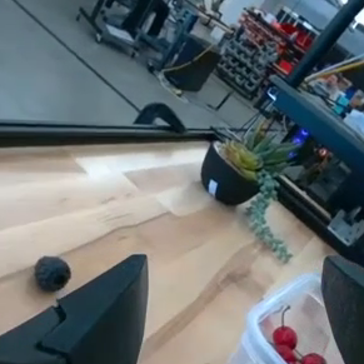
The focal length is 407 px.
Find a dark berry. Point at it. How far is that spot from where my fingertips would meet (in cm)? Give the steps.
Where the fingertips would meet: at (237, 271), depth ≈ 11.0 cm
Dark berry: at (53, 273), depth ≈ 27.8 cm
Forward = object depth - fingertip depth = 27.8 - 11.0 = 16.8 cm
Right of the fingertips ≈ -11.1 cm
Down from the fingertips ≈ 3.1 cm
Total distance = √(forward² + right² + down²) = √(16.8² + (-11.1)² + 3.1²) = 20.4 cm
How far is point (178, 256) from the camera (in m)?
0.416
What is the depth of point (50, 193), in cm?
37.7
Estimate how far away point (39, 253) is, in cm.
31.0
